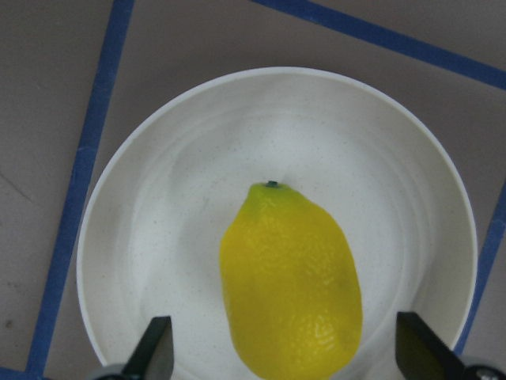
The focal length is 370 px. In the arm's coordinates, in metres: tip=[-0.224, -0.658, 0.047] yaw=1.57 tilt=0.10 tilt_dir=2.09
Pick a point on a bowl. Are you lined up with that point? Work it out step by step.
Bowl: pixel (315, 131)
Where the gripper would land: (281, 322)
Error right in the image ≈ 0.025 m
Error up in the image ≈ 0.085 m
Image right, in the arm's axes = (cos(yaw), sin(yaw)) = (cos(1.57), sin(1.57)) = (0.001, 1.000)
Image up, in the arm's axes = (-sin(yaw), cos(yaw)) = (-1.000, 0.001)
Move = error right * image right + error up * image up = 0.025 * (0.001, 1.000) + 0.085 * (-1.000, 0.001) = (-0.085, 0.025) m
Goal = tip + move = (-0.224, -0.658) + (-0.085, 0.025) = (-0.309, -0.633) m
Length of the move = sqrt((-0.085)^2 + 0.025^2) = 0.089 m
Lined up (within 0.02 m)? 0.089 >= 0.02, so no
